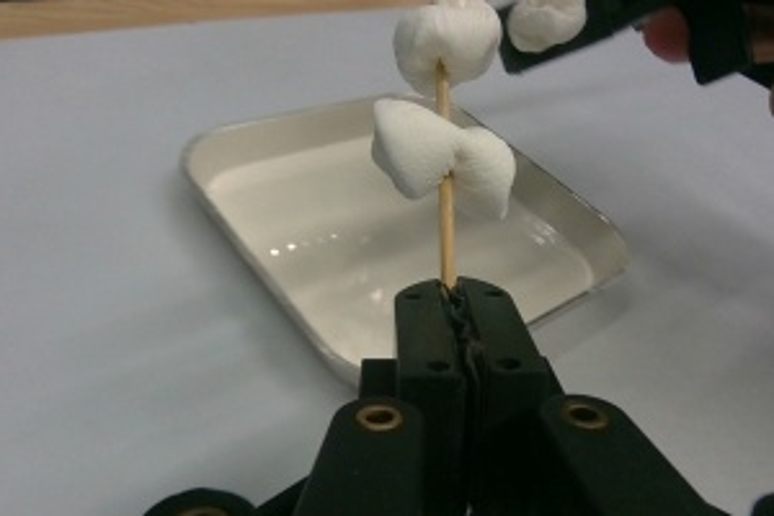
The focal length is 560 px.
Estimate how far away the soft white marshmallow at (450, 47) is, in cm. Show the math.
Real span: about 3.0 cm
Edges: (396, 47), (496, 47)
Apparent span = 496 - 396 = 100 px
Depth = focal length * real span / apparent span = 560 * 3.0 / 100 = 16.8 cm
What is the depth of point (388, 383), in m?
0.09
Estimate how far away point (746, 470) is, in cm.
19.4
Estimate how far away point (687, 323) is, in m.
0.24
